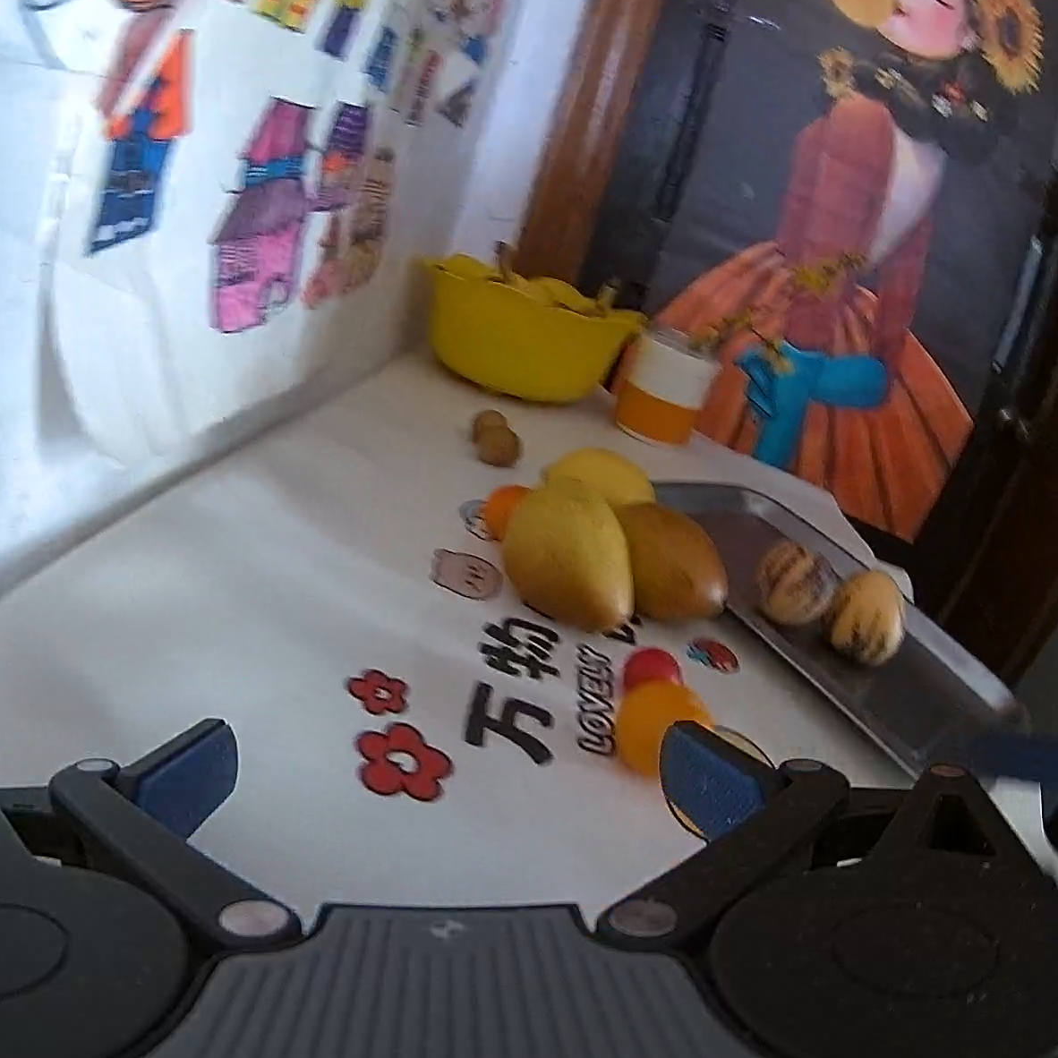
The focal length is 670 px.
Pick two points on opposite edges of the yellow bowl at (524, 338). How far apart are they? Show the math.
Physical size ≈ 16.5 cm
Opposite edges: (431, 311), (615, 359)
Size in pixels = √((615 - 431)² + (359 - 311)²) = 190 px
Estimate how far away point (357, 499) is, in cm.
33.2
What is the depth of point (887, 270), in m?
0.74
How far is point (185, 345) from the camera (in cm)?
23.9
